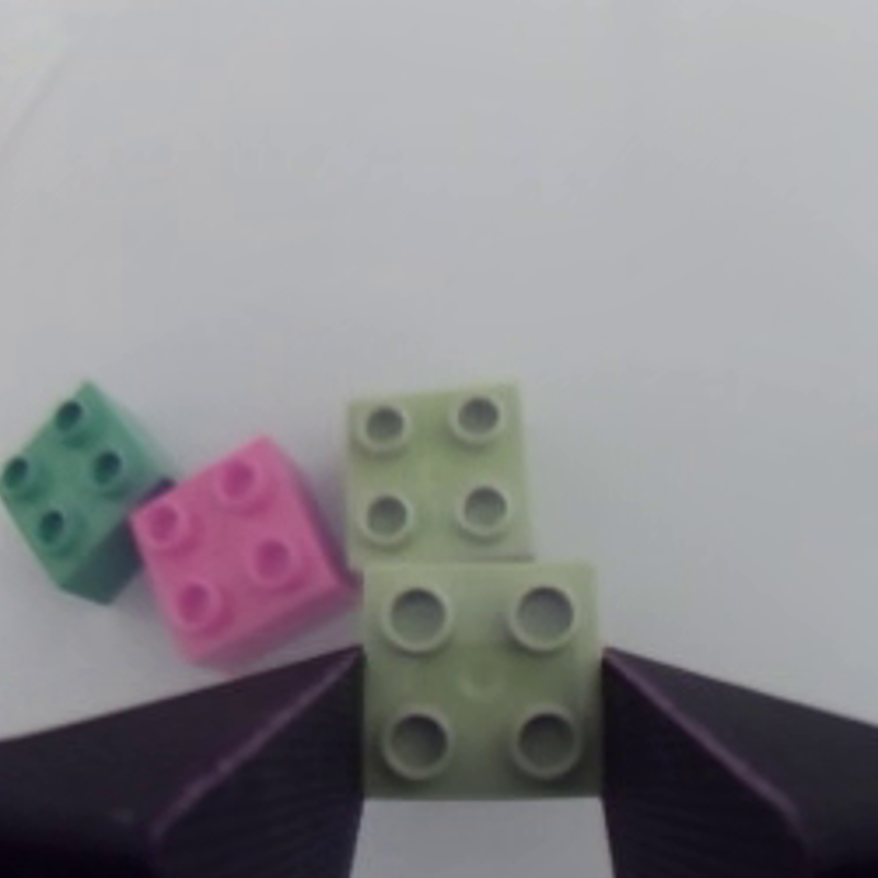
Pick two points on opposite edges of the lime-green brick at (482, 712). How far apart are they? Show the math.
True size ≈ 3.1 cm
Opposite edges: (482, 564), (482, 795)
Size in the image = 795 - 564 = 231 px
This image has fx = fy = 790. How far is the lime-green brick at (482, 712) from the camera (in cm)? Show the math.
Depth = focal length × true size / size in the image = 790 × 3.1 / 231 = 10.6 cm
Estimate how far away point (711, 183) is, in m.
0.171
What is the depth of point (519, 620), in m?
0.103
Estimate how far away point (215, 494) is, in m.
0.134
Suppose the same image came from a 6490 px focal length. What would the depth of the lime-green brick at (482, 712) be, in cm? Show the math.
Depth = focal length × true size / size in the image = 6490 × 3.1 / 231 = 87.1 cm
